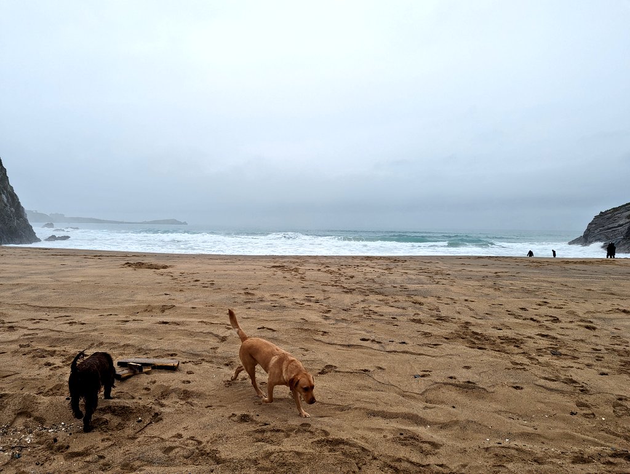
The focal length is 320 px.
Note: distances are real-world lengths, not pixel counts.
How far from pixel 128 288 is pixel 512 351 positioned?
27.0 ft

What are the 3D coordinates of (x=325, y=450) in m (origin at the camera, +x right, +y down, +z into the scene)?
(0.09, 1.70, 2.57)

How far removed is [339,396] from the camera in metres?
3.44

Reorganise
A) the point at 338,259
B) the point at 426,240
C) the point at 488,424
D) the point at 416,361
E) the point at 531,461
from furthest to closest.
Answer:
the point at 426,240
the point at 338,259
the point at 416,361
the point at 488,424
the point at 531,461

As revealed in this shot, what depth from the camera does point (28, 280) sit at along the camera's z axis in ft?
28.3

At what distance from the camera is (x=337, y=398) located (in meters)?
3.40

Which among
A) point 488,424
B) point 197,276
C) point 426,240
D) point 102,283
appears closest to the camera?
point 488,424

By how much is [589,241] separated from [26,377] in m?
44.9

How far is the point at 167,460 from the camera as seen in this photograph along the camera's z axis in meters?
2.41

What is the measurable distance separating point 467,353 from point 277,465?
11.0 feet

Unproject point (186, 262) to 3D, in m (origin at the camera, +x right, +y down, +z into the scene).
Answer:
(-5.76, 1.13, 14.52)

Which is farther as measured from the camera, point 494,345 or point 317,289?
point 317,289

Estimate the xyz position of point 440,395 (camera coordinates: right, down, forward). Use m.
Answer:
(1.37, 1.73, 3.53)

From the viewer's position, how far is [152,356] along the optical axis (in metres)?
4.23

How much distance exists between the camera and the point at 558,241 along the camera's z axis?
49.2 metres

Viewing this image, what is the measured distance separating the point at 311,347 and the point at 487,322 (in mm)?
3604

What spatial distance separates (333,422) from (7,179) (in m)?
50.8

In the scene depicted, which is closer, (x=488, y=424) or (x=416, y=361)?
(x=488, y=424)

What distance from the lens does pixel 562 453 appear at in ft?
8.68

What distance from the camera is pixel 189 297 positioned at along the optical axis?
24.0ft

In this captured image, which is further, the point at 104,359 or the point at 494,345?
the point at 494,345

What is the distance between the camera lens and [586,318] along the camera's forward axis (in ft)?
20.8

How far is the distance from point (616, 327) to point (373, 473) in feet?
20.0
